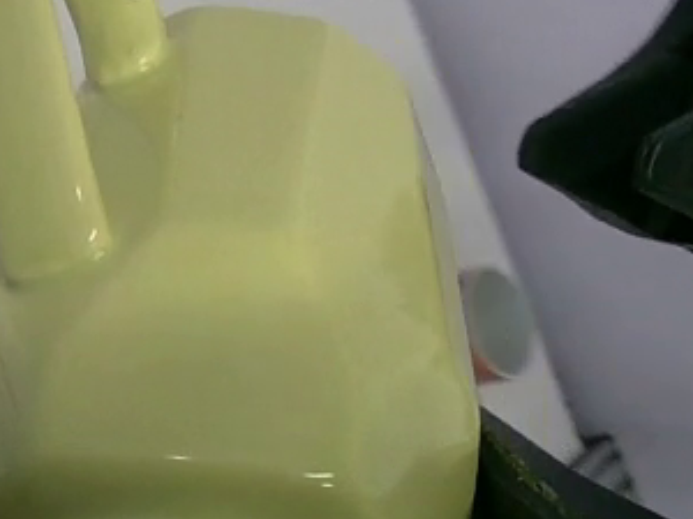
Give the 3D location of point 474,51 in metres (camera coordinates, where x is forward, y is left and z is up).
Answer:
(0.898, -0.120, 0.198)

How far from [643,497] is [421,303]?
85.1cm

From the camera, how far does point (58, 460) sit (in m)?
0.089

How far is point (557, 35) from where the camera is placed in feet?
2.783

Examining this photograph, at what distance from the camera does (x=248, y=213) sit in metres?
0.107

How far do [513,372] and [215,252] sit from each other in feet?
1.827

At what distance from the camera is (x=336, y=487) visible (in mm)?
92

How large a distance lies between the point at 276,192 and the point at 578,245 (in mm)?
798

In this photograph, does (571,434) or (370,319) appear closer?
(370,319)

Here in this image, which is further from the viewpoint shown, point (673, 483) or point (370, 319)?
point (673, 483)

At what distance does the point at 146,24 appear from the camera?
14.3cm

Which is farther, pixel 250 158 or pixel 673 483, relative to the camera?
pixel 673 483

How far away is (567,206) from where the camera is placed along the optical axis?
87.9cm

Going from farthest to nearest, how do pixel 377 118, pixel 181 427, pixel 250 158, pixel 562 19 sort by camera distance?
1. pixel 562 19
2. pixel 377 118
3. pixel 250 158
4. pixel 181 427

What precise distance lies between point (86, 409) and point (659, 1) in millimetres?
789

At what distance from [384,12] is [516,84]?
144mm

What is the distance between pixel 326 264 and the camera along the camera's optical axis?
0.107m

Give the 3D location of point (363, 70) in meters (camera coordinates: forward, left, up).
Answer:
(0.158, -0.003, 0.032)

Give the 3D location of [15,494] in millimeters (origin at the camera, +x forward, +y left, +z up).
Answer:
(90, 34, -24)

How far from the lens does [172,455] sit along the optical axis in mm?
89

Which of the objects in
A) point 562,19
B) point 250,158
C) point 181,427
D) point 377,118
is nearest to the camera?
point 181,427

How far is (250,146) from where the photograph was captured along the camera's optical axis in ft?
0.397

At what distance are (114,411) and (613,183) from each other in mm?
225
